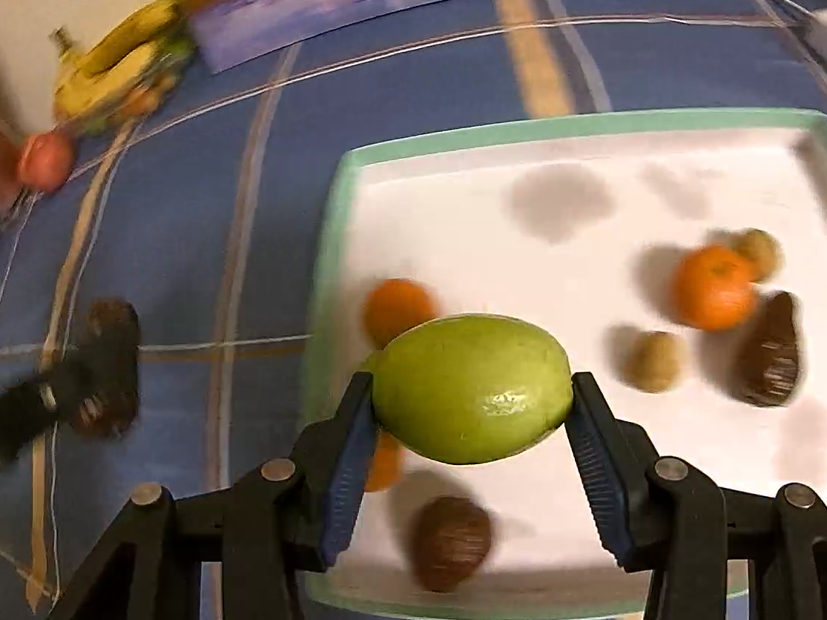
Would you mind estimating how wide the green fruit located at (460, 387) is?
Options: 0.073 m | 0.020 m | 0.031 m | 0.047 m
0.047 m
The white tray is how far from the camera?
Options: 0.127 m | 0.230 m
0.230 m
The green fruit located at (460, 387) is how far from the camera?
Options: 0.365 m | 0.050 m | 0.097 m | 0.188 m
0.097 m
